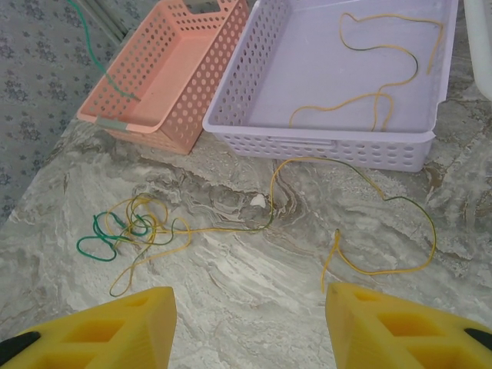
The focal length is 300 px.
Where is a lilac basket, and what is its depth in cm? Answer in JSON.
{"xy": [290, 63], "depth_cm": 47.4}
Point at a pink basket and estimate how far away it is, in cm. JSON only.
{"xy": [171, 64], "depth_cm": 61.1}
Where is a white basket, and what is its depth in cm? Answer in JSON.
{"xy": [477, 17], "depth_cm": 26.0}
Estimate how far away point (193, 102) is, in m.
0.448
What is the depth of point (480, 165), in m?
0.302
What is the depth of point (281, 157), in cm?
39.2
